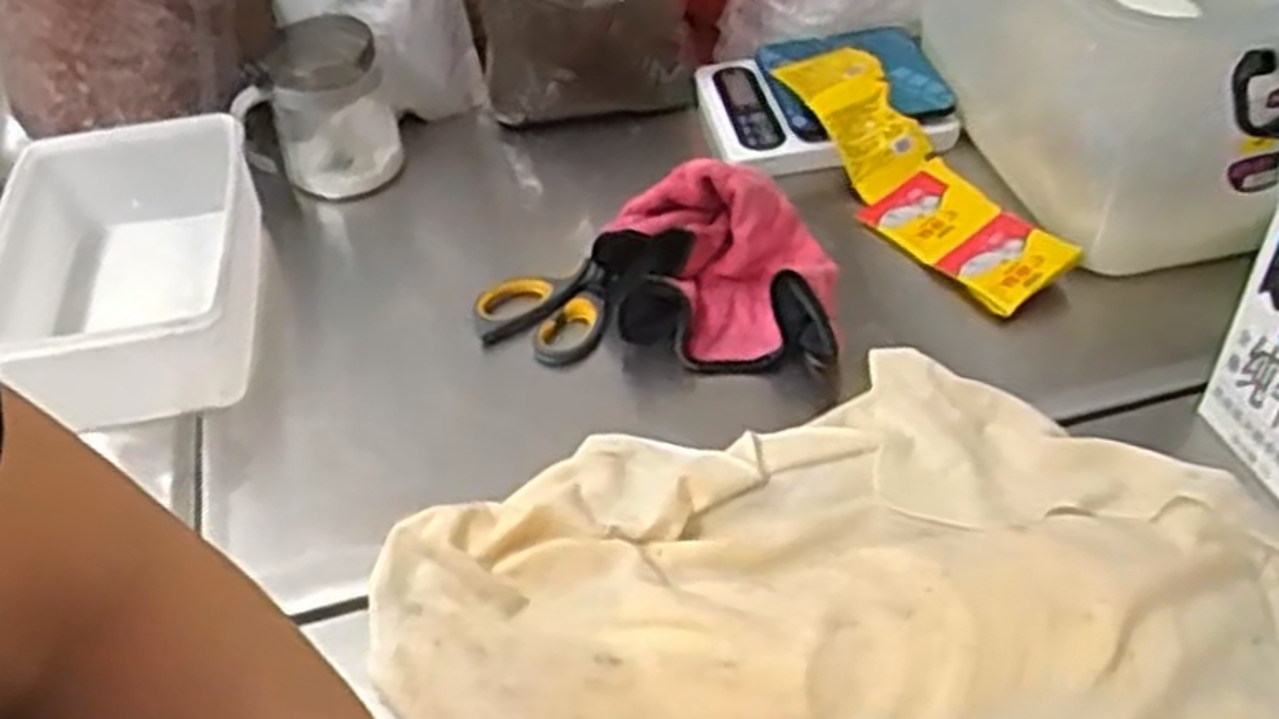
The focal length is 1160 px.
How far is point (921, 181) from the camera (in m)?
0.776
